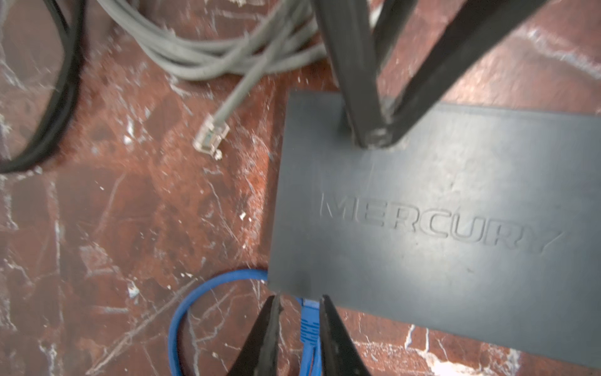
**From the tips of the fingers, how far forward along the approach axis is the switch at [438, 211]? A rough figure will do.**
Approximately 0.02 metres.

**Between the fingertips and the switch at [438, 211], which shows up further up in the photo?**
The switch at [438, 211].

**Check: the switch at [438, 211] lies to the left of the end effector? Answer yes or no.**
No.

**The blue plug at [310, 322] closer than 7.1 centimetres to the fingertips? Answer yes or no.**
Yes.

